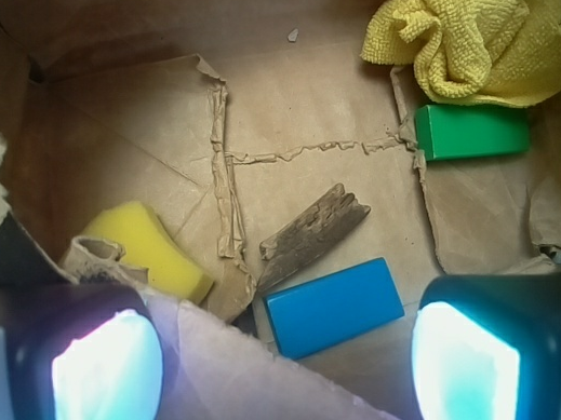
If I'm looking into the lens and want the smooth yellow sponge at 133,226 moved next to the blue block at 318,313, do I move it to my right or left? Left
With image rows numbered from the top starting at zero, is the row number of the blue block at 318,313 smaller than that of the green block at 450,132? No
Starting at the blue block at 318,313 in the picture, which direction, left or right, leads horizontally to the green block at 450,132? Right
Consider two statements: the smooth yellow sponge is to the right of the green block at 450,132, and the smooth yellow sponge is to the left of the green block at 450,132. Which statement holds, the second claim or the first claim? The second claim
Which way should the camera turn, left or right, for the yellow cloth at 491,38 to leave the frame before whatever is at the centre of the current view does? Left
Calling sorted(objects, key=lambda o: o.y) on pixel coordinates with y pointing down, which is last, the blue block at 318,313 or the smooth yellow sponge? The blue block
